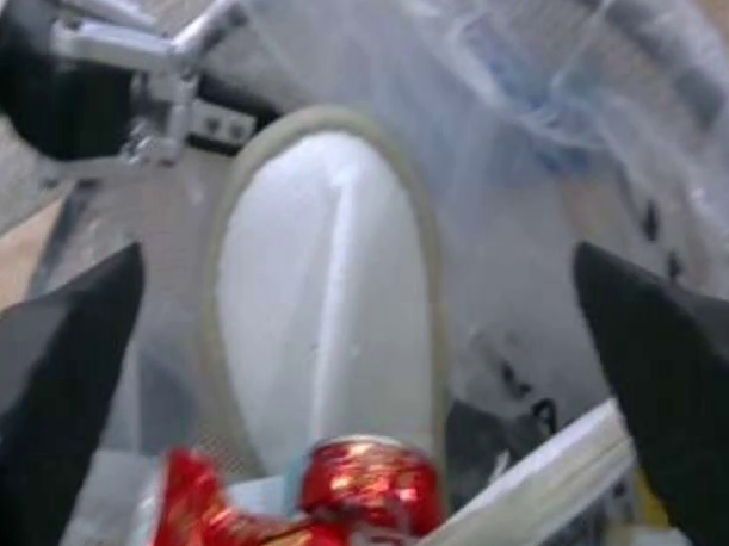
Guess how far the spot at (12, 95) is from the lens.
15.3 cm.
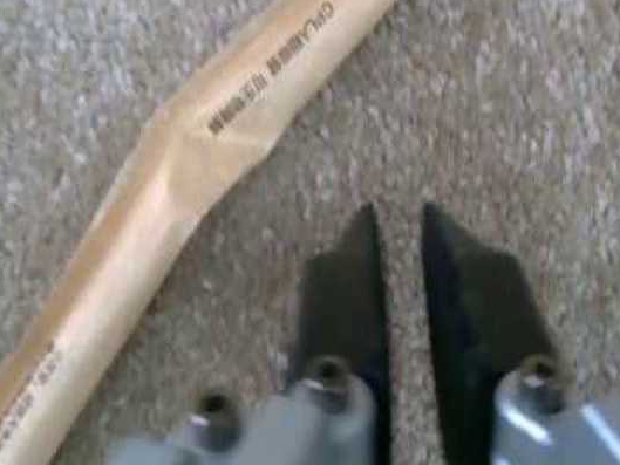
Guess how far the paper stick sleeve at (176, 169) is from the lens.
11.8 cm.
